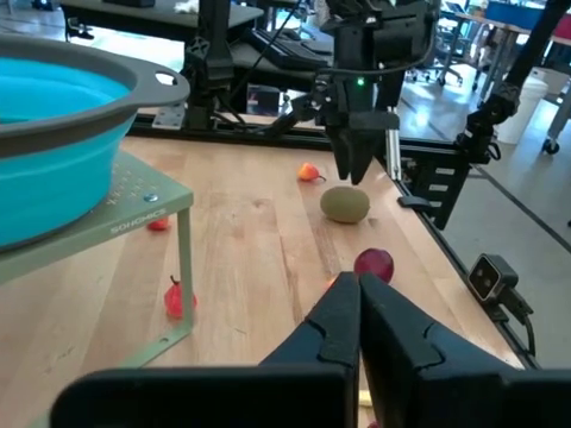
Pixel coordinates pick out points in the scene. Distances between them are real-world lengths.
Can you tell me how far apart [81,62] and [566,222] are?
9.489ft

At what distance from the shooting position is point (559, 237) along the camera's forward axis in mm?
2198

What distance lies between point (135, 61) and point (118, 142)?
8.4 cm

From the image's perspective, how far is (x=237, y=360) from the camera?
0.35 meters

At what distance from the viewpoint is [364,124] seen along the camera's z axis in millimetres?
454

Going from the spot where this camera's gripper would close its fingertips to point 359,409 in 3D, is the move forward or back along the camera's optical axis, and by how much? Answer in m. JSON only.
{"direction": "forward", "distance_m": 0.207}

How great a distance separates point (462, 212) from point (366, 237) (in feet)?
6.76

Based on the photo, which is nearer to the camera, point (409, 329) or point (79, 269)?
point (409, 329)

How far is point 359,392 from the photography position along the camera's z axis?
1.059ft

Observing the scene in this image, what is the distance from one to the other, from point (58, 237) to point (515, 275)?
17.14 inches

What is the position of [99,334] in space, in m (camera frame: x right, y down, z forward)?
(-0.167, 0.109, 0.360)

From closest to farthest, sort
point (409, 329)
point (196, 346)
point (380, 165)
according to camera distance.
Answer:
point (409, 329)
point (196, 346)
point (380, 165)

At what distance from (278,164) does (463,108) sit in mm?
4477

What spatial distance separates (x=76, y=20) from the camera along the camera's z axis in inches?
44.75

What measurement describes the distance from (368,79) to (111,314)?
400mm

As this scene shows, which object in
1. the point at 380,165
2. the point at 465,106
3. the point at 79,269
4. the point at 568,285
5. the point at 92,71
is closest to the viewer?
the point at 92,71

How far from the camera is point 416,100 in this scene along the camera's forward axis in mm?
4535

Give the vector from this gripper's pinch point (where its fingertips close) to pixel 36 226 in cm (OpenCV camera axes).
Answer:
(-14.9, -1.4, 10.3)

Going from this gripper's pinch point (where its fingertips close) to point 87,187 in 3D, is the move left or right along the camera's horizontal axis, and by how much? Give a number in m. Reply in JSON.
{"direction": "left", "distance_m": 0.130}

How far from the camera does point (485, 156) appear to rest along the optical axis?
84.1cm

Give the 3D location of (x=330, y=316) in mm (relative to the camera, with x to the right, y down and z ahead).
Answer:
(9, 20, 76)

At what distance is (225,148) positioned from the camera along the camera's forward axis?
0.74 metres

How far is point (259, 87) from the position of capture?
1.13 metres

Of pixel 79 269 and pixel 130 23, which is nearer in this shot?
pixel 79 269

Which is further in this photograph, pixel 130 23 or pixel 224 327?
pixel 130 23

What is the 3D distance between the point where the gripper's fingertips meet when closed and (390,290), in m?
0.02

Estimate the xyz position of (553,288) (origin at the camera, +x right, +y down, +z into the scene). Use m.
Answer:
(1.325, 0.367, 1.778)
